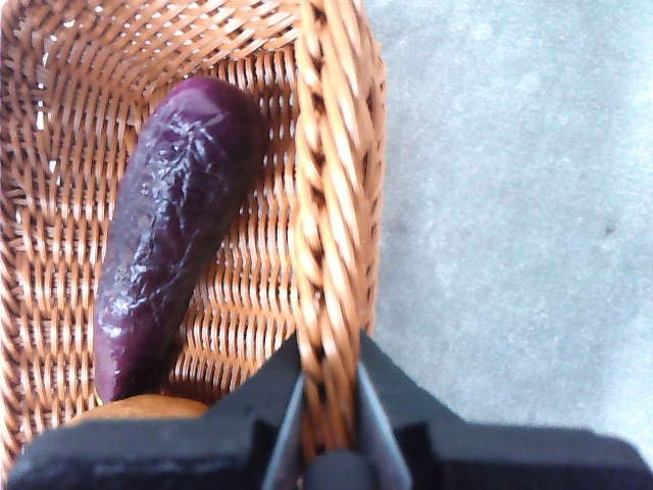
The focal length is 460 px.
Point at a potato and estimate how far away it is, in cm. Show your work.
Pixel: (144, 408)
Endpoints: (90, 410), (203, 404)
Apparent span = √((203 − 90)² + (410 − 404)²) = 113 px
Physical span ≈ 4.7 cm
Depth = focal length × physical span ÷ apparent span = 460 × 4.7 ÷ 113 = 19.1 cm
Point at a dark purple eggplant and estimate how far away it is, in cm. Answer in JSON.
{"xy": [168, 224], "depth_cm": 18.3}
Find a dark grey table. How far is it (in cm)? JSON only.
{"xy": [510, 203], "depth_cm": 22.5}
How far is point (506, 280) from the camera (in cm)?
22.0
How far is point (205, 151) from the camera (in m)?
0.18
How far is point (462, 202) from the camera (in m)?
0.24
